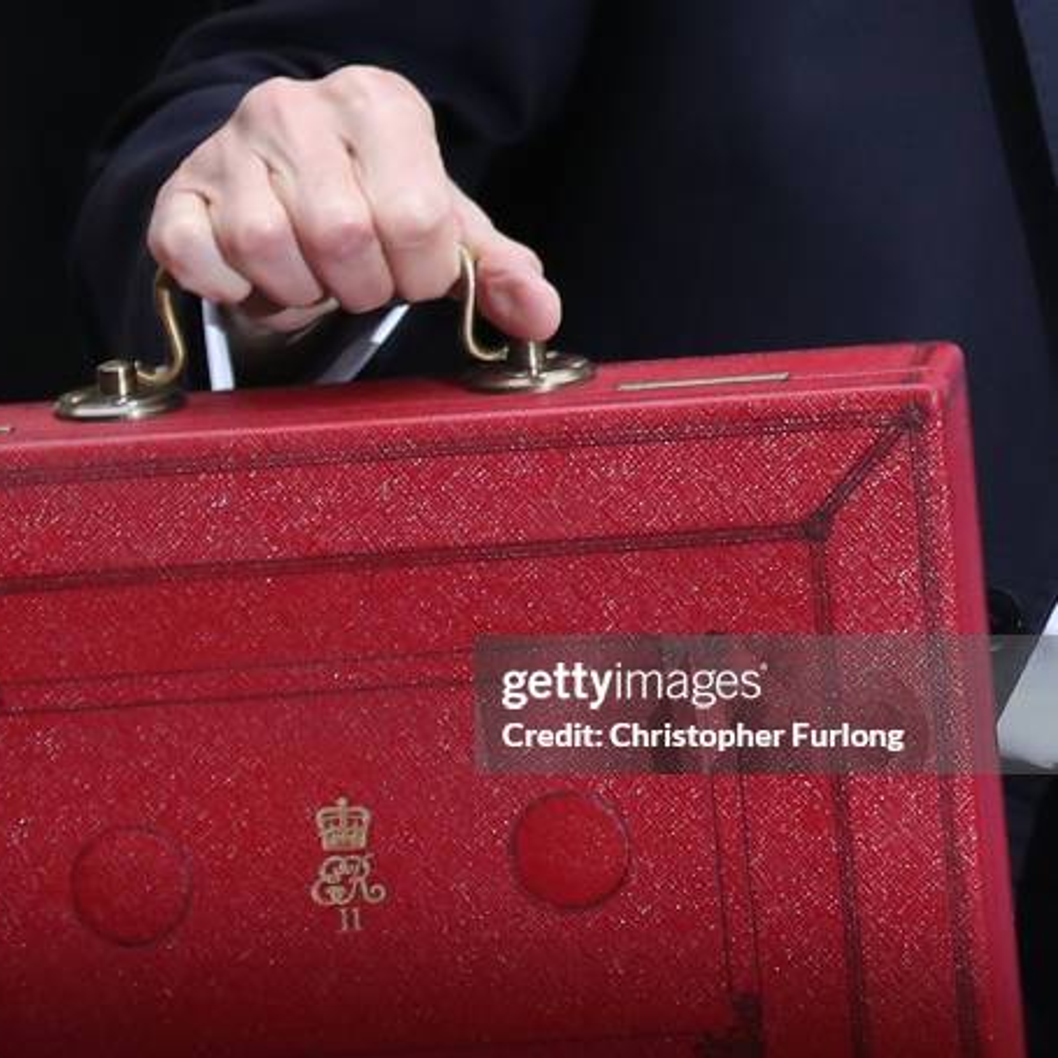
**Find out if the briefcase handle near <163, 382> is farther than 60 centimeters from the camera**
yes

**What's the z-distance of pixel <136, 640> from the camera, in centimetres?**
87.0 centimeters

**Taking depth into account, what's the distance between the briefcase handle near <163, 382> and pixel <666, 866>, in centimetres?**
17.0 centimeters

**What's the depth of pixel <733, 835> in this frame, in centimetres?**
87.0 centimeters

**If I'm looking through this camera, how far away is pixel <666, 866>, in centimetres?**
87.2 centimeters

**How far does pixel <342, 596> lie from the point of view of this shot, in centimetres?**
86.8 centimeters

